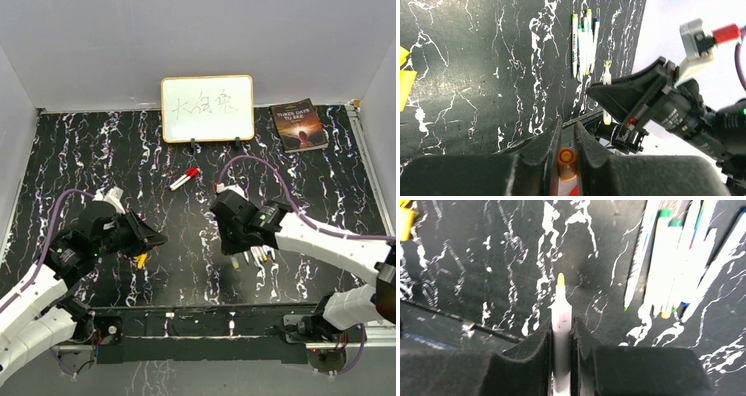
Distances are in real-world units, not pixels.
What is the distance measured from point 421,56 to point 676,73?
287mm

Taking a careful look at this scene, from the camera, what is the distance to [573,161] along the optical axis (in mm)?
105

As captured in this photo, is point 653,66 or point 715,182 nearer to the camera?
point 715,182

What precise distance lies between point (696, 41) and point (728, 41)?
0.026 metres

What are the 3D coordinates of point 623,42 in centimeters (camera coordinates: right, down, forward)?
(17.8, -18.9, 58.2)

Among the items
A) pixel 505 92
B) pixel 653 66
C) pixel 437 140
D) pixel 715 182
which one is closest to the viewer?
pixel 715 182

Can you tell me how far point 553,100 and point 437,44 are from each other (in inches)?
8.72

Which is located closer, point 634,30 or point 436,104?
point 436,104

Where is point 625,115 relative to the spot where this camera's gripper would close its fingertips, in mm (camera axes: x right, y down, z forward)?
(85, 5, 117)

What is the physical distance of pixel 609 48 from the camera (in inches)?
20.18

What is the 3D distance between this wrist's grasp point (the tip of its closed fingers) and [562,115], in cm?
26.5

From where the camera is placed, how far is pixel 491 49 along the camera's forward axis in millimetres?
236

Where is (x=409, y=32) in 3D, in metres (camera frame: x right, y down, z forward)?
(-0.155, -0.064, 0.168)

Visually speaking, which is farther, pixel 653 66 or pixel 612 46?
pixel 612 46

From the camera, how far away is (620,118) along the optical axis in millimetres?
272

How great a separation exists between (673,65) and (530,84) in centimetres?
22.2

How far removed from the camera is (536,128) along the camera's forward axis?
0.350 metres

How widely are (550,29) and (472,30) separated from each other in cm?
13.4

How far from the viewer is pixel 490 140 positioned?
0.896 ft

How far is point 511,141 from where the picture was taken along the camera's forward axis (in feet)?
1.009

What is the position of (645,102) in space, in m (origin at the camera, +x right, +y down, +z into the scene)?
(0.100, 0.003, 0.234)

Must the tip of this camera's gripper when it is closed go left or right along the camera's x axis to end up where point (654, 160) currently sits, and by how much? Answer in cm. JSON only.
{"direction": "right", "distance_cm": 1.8}

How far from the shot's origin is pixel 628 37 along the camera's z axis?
0.597 m

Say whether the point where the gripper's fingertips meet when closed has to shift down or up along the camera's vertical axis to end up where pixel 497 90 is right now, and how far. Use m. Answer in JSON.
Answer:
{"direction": "up", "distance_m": 0.033}

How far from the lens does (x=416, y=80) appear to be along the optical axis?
0.182 meters

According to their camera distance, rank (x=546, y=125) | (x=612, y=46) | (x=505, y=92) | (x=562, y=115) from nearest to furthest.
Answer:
(x=505, y=92)
(x=546, y=125)
(x=562, y=115)
(x=612, y=46)

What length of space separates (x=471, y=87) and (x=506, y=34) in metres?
0.088
